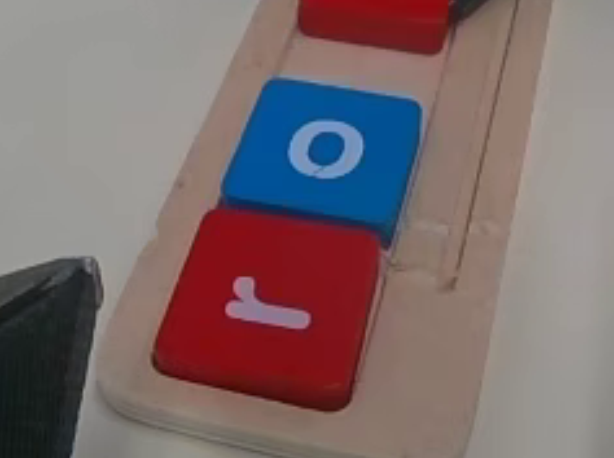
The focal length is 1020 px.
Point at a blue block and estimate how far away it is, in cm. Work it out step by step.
Pixel: (327, 153)
Edges: (243, 133), (409, 175)
Apparent size = √((409 − 243)² + (175 − 133)²) = 171 px
True size ≈ 3.1 cm
Distance from the camera = focal length × true size ÷ apparent size = 1020 × 3.1 ÷ 171 = 18.5 cm
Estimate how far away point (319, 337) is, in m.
0.161
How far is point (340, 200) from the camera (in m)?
0.177
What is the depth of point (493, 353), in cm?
17.0
